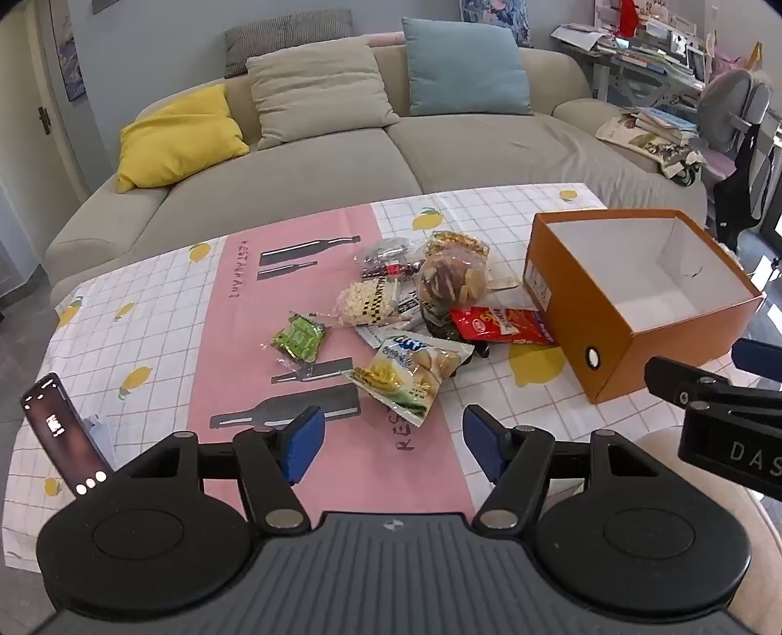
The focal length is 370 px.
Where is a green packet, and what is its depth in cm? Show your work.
Pixel: (299, 337)
Opposite edges: (282, 330), (320, 348)
Size in pixels = sqrt((320 - 282)^2 + (348 - 330)^2) = 42 px
Physical size ≈ 5.0 cm
Depth = focal length * physical size / size in pixels = 370 * 5.0 / 42 = 44.0 cm
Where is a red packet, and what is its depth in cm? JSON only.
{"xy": [499, 325], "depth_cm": 40.7}
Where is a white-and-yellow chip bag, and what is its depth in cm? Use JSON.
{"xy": [411, 371], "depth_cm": 35.2}
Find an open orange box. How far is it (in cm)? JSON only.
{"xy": [636, 313], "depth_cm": 43.7}
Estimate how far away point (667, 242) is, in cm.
47.6
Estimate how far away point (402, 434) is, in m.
0.35
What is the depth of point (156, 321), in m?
0.50
